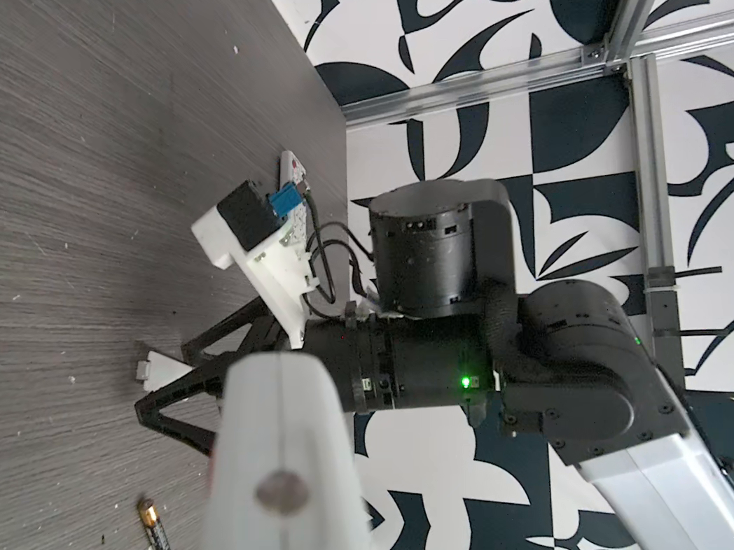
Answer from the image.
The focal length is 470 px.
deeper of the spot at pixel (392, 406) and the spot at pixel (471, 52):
the spot at pixel (471, 52)
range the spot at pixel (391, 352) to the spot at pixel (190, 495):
0.200 m
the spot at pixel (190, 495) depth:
0.335 m
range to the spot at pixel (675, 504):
0.283 m
